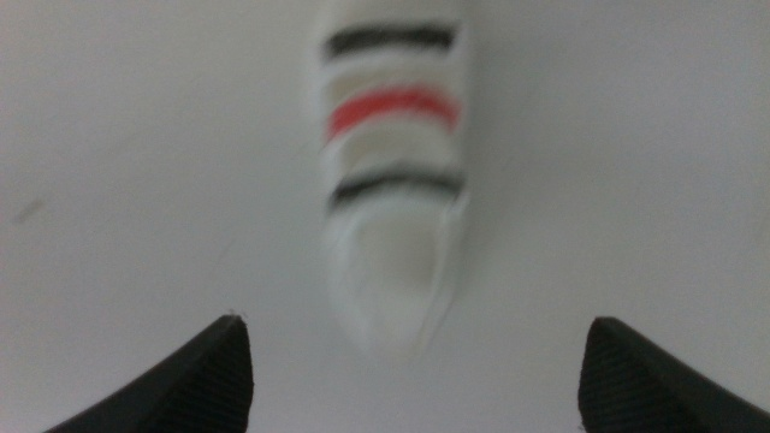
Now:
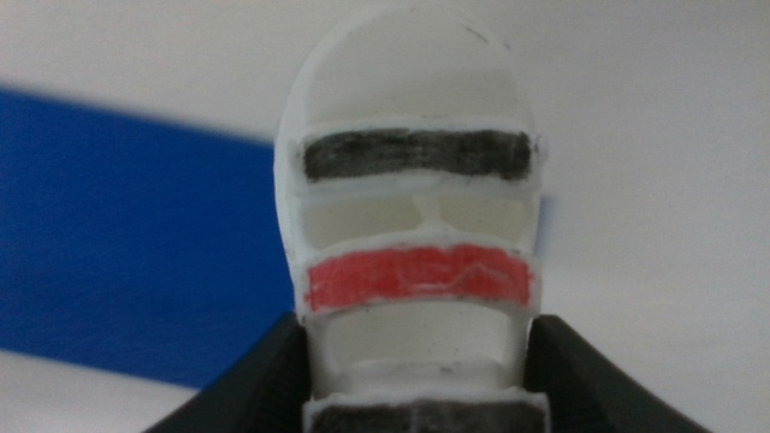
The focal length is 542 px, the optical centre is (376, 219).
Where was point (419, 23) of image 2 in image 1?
out of view
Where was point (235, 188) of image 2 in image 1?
out of view
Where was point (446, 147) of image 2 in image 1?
moved
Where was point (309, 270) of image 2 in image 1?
moved
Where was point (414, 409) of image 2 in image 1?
moved
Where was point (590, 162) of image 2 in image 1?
out of view
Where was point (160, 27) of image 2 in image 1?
out of view
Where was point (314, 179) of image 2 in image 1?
moved
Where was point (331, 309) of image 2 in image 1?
moved
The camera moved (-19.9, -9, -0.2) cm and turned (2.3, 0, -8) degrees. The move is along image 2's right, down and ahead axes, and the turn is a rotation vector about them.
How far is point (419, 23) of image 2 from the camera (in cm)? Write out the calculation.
Match in image 1: out of view, so can't triangulate
Depth by eye: about 10.2 cm
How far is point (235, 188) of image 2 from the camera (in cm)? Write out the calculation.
Match in image 1: out of view, so can't triangulate
Depth by eye: about 19.7 cm
